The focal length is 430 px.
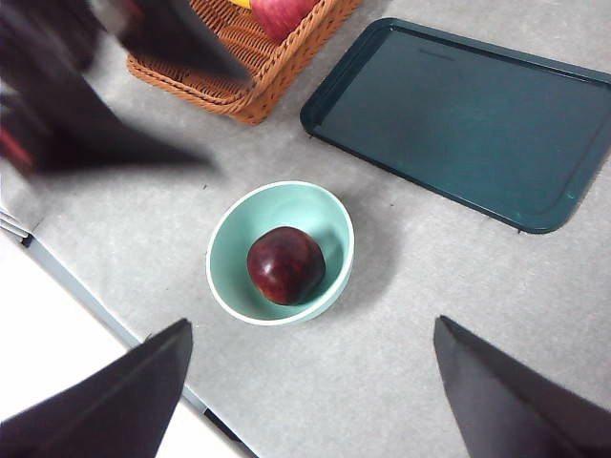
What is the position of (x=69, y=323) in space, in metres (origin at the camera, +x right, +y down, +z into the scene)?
(-0.238, 0.094, 0.423)

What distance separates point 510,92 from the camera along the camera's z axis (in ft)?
1.29

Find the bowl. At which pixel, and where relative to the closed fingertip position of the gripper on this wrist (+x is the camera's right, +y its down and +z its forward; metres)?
(278, 204), offset (-0.032, -0.050, 0.254)

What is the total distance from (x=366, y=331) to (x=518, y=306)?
0.11m

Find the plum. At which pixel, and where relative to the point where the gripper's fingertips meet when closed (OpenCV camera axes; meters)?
[284,264], offset (-0.022, -0.002, 0.198)

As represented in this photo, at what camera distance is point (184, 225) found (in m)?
0.44

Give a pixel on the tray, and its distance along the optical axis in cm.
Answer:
(458, 114), 40.0 cm

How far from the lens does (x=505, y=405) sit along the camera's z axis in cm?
8.5

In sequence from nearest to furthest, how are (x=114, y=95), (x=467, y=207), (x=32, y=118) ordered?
(x=32, y=118) < (x=467, y=207) < (x=114, y=95)

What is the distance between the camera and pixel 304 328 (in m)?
0.36

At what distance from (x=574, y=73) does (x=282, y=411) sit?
379mm

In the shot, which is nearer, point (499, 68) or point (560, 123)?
point (560, 123)

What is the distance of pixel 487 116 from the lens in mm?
390

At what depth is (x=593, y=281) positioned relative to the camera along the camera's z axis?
0.31 meters

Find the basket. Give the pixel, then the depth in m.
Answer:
[271,83], 0.432 m

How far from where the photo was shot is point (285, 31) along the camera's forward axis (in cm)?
46.9

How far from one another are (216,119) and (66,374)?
30.0 centimetres

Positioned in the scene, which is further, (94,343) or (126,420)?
(94,343)

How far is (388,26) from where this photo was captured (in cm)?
47.2

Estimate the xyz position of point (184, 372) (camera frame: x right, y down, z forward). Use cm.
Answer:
(-3.5, 3.9, 11.6)

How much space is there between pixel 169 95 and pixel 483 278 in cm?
42.3
